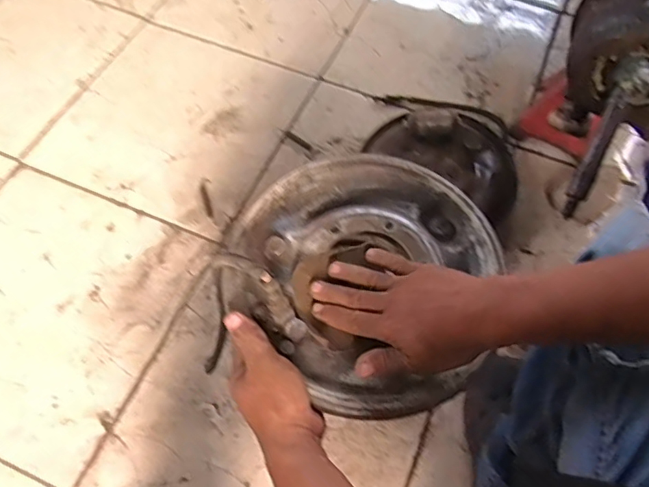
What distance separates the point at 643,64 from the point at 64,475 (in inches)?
35.83

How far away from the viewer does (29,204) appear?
0.911 meters

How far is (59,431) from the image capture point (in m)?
0.747

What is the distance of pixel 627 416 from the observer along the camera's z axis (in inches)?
15.94

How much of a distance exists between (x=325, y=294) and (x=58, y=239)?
1.943 feet

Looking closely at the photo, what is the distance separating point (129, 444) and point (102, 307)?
21.5cm

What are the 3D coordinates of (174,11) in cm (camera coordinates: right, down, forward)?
(-32.1, -49.8, 112.5)

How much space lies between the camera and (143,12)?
1.119 meters

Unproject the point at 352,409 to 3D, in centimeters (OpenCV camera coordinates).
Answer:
(2.4, 14.2, 44.9)

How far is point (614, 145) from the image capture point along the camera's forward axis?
937mm

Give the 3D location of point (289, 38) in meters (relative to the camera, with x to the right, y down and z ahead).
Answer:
(-0.073, -0.430, 1.094)

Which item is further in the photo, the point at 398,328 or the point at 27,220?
the point at 27,220

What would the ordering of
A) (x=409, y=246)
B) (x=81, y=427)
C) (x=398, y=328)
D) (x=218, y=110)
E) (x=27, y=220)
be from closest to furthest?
(x=398, y=328)
(x=409, y=246)
(x=81, y=427)
(x=27, y=220)
(x=218, y=110)

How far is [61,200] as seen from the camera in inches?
35.99

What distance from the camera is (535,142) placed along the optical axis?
969 millimetres

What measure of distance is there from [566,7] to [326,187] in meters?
0.913

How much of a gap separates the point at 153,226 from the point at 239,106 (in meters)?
0.289

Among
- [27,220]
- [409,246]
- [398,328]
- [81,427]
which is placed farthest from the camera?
[27,220]

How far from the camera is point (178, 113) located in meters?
1.003

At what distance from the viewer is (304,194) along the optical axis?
56.2cm

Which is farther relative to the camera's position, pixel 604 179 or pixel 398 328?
pixel 604 179

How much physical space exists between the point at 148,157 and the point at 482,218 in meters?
0.650
